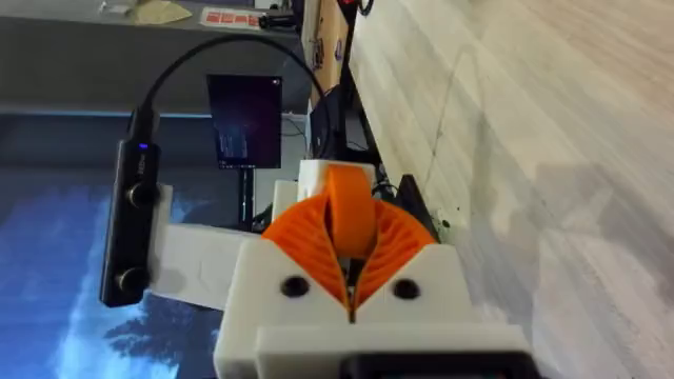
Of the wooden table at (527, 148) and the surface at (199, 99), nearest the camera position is the wooden table at (527, 148).
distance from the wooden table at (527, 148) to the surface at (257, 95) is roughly 1.75 meters
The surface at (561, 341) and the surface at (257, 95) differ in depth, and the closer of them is the surface at (561, 341).
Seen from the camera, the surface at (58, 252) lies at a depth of 2.28 meters.
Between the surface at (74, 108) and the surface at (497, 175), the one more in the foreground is the surface at (497, 175).
